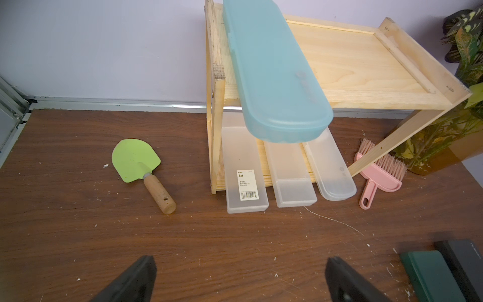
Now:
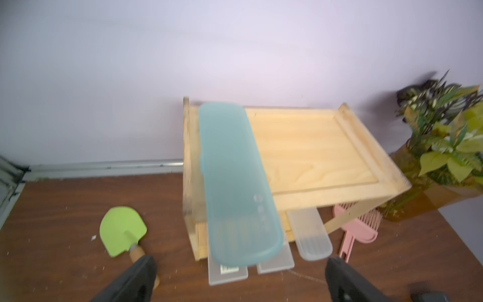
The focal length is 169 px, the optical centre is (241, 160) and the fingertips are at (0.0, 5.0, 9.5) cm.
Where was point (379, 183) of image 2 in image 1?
[430, 94]
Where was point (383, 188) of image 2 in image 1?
[435, 98]
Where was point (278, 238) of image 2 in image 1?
[326, 114]
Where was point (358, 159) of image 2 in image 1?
[404, 72]
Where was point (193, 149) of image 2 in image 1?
[220, 36]
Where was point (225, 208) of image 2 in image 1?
[263, 77]
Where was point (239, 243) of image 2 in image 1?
[281, 107]
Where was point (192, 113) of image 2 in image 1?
[216, 8]
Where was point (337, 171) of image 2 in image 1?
[381, 79]
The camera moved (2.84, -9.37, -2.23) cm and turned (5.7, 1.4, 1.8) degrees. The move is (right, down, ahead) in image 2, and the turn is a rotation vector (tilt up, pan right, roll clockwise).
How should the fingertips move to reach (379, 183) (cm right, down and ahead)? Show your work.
Match in image 1: (430, 94)
Lens distortion: small
With the camera's turn undone = (430, 94) rotated by (-5.7, -1.4, -1.8) degrees = (413, 109)
Parallax in y = 109 - 183 = -74 px
Pixels from centre = 109 - 160 = -51 px
Depth = (focal length * move down - pixels from centre * move ahead) / parallax = (169 * (-9.37) - (-51) * (-2.23)) / (-74) = (-1583.53 - 113.73) / (-74) = -1697.26 / (-74) = 22.9 cm
Right of the camera ≈ 18.7 cm
Down from the camera ≈ 2.9 cm
From the fingertips = (right, down, depth) - fingertips = (18.7, 2.9, 22.9) - (0.0, 5.0, 9.5) = (18.7, -2.1, 13.4) cm
Is that point where the fingertips would close? no
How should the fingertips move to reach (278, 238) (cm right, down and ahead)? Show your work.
Match in image 1: (326, 114)
Lens distortion: small
With the camera's turn undone = (326, 114) rotated by (-5.7, -1.4, -1.8) degrees = (318, 130)
Parallax in y = 130 - 238 = -108 px
Pixels from centre = 130 - 160 = -30 px
Depth = (focal length * move down - pixels from centre * move ahead) / parallax = (169 * (-9.37) - (-30) * (-2.23)) / (-108) = (-1583.53 - 66.9) / (-108) = -1650.43 / (-108) = 15.3 cm
Right of the camera ≈ 3.3 cm
Down from the camera ≈ 6.5 cm
From the fingertips = (right, down, depth) - fingertips = (3.3, 6.5, 15.3) - (0.0, 5.0, 9.5) = (3.3, 1.5, 5.8) cm
Is that point where the fingertips would close? no
